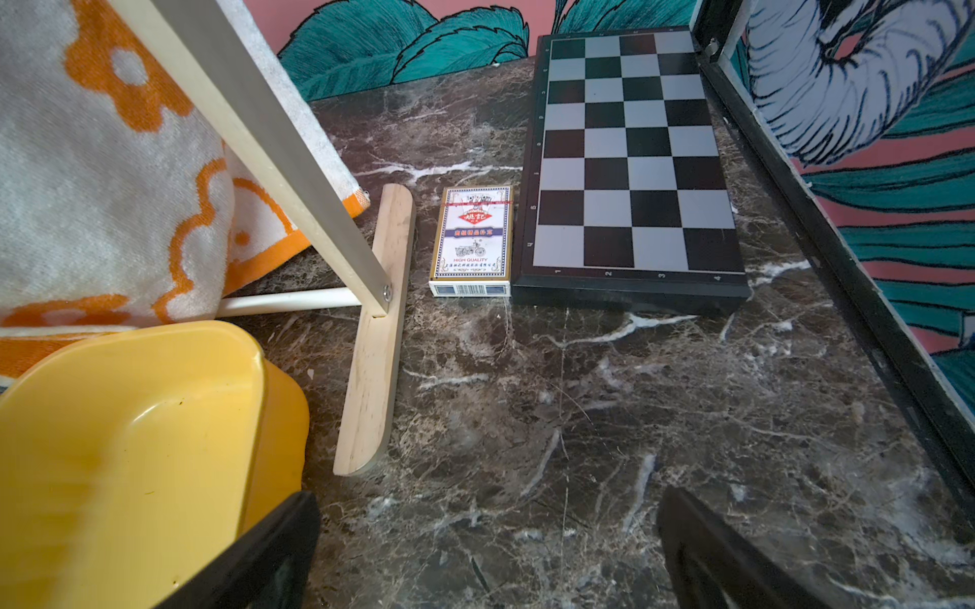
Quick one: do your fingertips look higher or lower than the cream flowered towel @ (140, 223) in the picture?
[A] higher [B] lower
B
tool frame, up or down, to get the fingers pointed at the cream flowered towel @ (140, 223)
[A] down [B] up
B
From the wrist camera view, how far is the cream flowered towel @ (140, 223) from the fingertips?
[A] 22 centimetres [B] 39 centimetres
A
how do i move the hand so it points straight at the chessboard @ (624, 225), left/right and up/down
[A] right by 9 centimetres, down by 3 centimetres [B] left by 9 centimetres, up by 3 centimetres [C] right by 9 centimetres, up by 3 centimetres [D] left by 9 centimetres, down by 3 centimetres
C
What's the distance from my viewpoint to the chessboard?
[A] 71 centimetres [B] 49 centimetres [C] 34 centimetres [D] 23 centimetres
D
